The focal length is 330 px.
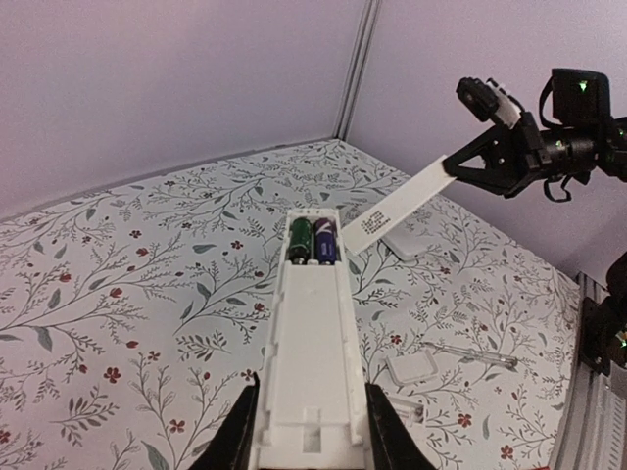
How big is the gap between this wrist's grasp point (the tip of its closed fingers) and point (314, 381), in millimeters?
16

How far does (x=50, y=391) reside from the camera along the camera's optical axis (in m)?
0.21

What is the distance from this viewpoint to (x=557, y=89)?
27.5cm

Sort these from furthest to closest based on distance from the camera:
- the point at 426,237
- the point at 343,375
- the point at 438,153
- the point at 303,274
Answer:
the point at 438,153 > the point at 426,237 > the point at 303,274 > the point at 343,375

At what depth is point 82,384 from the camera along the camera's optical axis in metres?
0.23

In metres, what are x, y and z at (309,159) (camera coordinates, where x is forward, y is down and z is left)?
(0.720, -0.156, 0.003)

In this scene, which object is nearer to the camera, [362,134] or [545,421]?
[545,421]

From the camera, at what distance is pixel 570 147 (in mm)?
284

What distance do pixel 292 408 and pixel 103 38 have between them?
0.54m

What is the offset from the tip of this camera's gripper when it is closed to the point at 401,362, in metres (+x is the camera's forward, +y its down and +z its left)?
(0.237, 0.090, -0.097)

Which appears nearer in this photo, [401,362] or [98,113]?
[401,362]

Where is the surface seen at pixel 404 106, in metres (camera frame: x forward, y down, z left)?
(0.782, -0.313, -0.236)

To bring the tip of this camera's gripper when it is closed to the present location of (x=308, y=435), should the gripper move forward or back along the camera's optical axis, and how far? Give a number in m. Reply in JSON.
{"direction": "back", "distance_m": 0.025}

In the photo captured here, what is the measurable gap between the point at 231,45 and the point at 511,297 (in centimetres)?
65.8

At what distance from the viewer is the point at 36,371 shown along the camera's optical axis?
0.22 meters

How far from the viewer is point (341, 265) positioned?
13.4cm

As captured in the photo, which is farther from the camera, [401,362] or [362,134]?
[362,134]

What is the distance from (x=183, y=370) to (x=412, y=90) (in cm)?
76.6

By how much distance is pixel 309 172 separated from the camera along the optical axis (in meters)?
0.66

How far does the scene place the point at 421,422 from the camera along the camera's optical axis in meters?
0.27

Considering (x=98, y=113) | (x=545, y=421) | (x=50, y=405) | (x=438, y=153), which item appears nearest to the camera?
(x=50, y=405)

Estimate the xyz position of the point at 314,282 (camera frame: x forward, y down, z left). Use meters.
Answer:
(0.126, 0.020, -0.002)

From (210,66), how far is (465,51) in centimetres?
54.9

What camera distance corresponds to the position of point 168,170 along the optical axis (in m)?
0.58

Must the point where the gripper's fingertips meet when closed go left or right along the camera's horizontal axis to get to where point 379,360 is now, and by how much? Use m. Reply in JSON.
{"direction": "right", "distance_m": 0.073}

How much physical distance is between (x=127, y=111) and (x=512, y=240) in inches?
30.78

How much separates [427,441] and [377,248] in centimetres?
29.6
